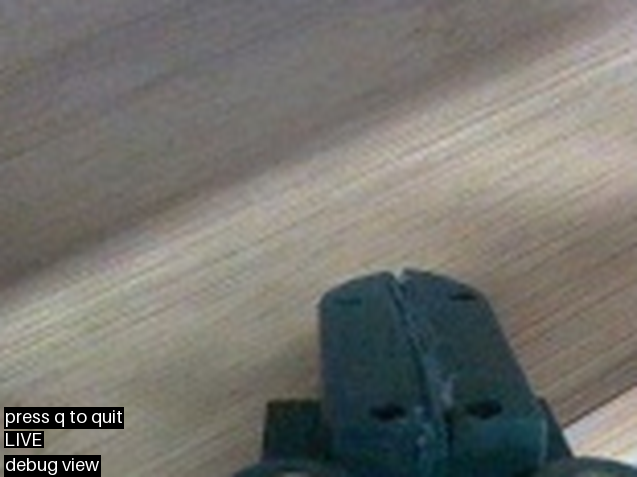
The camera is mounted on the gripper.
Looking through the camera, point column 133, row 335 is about twelve centimetres away.
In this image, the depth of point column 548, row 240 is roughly thirteen centimetres.
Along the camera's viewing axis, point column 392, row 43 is sixteen centimetres out.
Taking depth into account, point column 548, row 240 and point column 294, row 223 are four centimetres apart.
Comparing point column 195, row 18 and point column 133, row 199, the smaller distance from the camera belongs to point column 133, row 199.
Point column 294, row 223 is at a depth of thirteen centimetres.
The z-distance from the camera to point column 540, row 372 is twelve centimetres.
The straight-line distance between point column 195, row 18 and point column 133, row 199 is four centimetres.
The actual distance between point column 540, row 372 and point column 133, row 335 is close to six centimetres.
